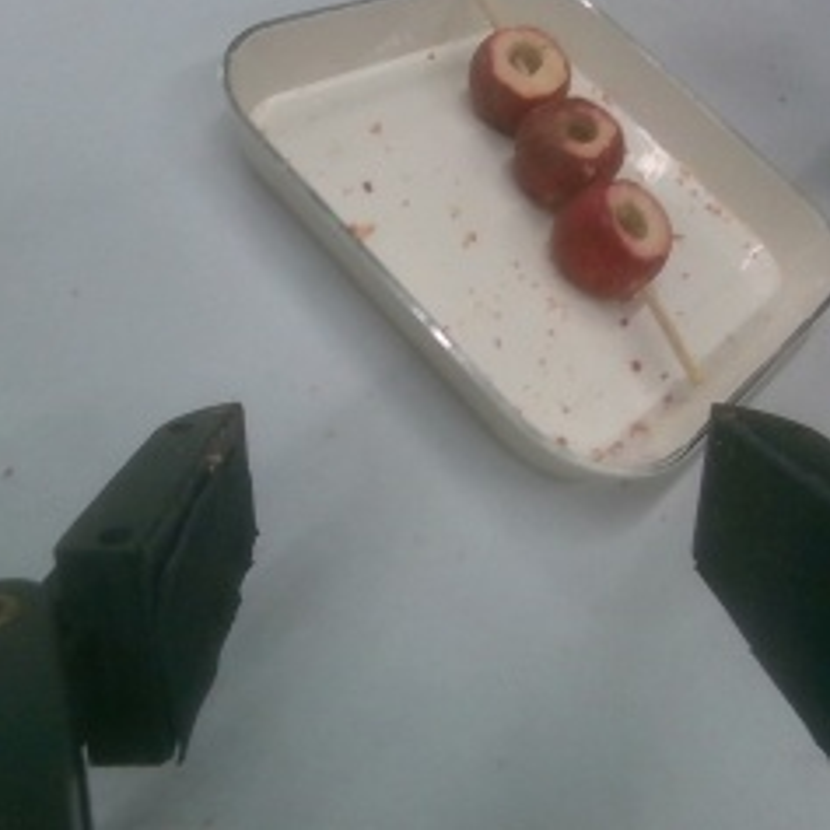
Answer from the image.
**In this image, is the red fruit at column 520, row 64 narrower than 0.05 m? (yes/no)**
Yes.

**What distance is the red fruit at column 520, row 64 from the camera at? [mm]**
227

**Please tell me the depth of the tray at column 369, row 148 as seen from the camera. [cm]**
20.9

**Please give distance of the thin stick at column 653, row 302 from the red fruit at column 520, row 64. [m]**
0.083

